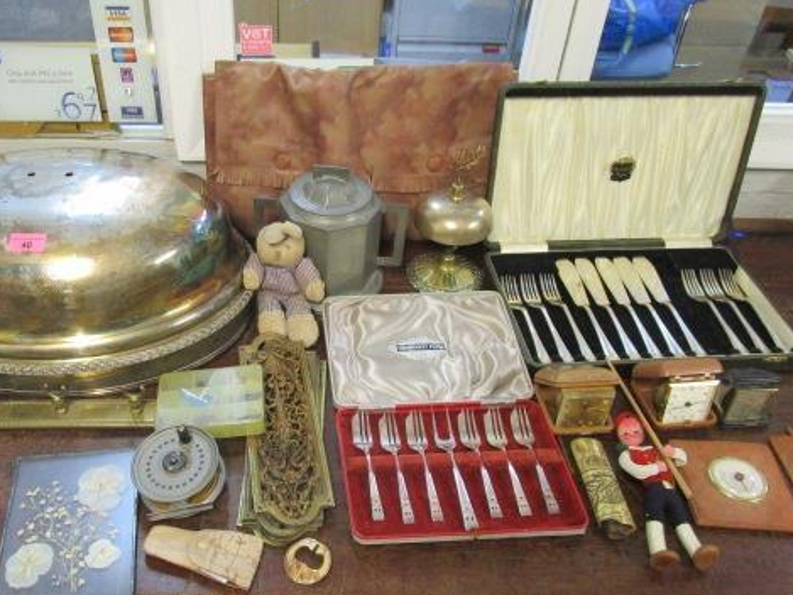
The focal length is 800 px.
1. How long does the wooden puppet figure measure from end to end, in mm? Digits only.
177
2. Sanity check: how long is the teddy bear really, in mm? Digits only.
154
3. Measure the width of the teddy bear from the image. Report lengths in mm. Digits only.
94
